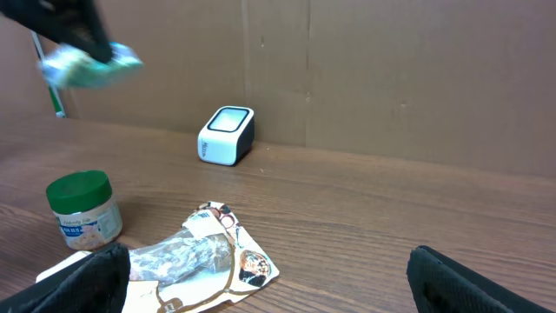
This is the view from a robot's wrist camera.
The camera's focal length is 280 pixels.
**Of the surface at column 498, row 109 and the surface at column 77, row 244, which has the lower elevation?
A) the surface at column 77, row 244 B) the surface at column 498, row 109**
A

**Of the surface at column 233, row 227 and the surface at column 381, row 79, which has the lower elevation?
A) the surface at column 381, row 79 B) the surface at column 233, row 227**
B

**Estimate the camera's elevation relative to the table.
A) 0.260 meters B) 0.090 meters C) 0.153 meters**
A

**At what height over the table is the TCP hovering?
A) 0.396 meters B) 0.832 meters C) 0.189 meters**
C

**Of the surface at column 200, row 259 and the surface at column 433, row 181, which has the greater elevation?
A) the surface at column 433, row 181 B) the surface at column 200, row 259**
B

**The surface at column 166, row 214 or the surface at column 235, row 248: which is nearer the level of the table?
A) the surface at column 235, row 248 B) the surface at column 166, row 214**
B

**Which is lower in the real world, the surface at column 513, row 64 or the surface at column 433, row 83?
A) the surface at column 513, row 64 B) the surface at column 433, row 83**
B

